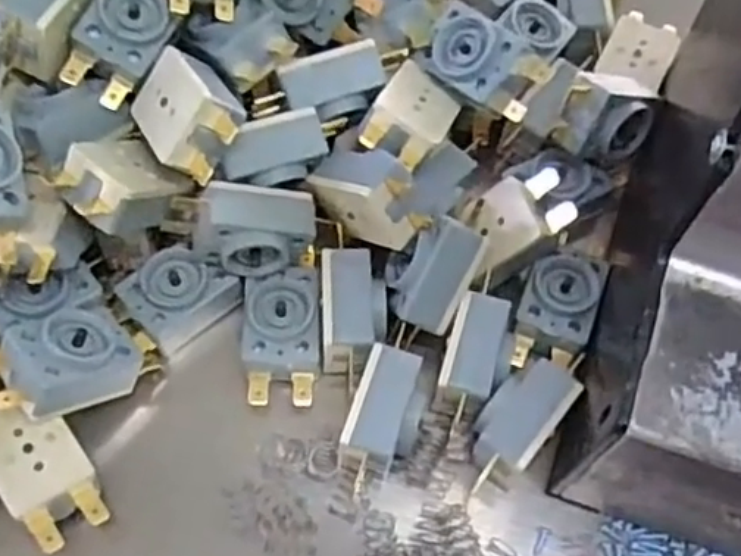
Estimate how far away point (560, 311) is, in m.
0.29
